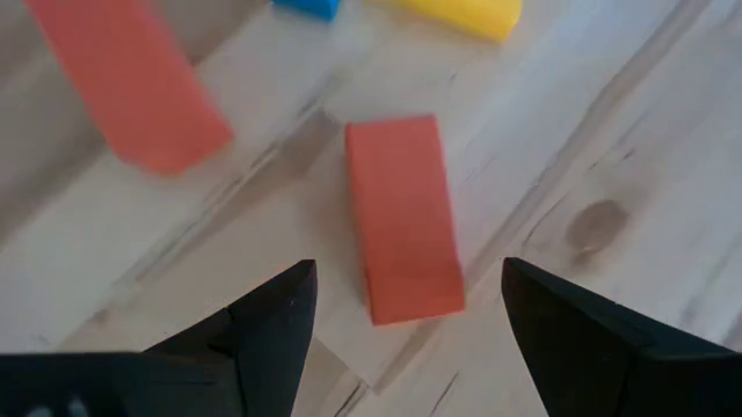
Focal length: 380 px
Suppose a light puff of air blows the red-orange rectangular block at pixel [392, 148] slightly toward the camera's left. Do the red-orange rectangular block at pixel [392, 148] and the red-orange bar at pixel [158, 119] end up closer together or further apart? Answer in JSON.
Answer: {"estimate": "closer together"}
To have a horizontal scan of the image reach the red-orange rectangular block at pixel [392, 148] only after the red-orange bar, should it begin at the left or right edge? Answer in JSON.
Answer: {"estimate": "left"}
